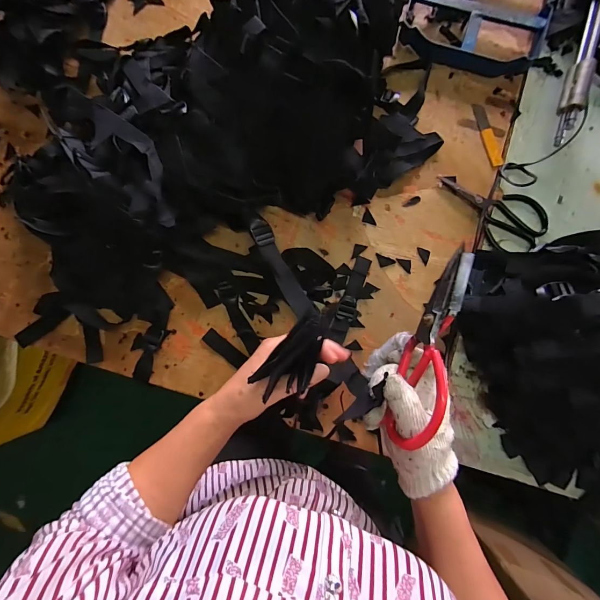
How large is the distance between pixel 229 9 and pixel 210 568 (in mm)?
605

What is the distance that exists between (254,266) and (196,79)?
271mm

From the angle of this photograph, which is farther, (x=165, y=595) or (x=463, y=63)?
(x=463, y=63)

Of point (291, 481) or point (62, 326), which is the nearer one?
point (291, 481)

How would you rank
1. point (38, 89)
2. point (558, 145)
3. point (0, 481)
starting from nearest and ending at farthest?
point (558, 145) < point (38, 89) < point (0, 481)

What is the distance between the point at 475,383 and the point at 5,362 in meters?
1.096

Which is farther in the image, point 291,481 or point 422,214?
point 422,214

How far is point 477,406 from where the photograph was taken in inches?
19.66

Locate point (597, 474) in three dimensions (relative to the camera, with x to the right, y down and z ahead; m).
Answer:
(0.448, 0.263, 0.486)

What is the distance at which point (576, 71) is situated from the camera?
0.474 metres

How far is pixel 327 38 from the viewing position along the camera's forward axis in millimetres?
402

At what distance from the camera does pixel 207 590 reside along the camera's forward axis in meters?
0.195

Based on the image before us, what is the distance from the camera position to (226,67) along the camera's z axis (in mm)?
429

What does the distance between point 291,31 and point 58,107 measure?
420mm

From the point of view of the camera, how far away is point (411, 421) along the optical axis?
297 millimetres

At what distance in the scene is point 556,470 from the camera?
481mm

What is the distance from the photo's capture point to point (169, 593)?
7.77 inches

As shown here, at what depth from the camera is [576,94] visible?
0.468 m

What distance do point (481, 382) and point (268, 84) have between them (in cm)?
52.7

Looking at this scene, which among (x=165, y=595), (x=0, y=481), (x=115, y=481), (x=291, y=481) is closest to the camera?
(x=165, y=595)

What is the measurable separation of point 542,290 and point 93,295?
2.152 ft

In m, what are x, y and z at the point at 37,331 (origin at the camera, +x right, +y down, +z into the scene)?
(-0.434, 0.052, 0.527)

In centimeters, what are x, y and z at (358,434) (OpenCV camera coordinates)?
(9.3, 21.6, 51.4)
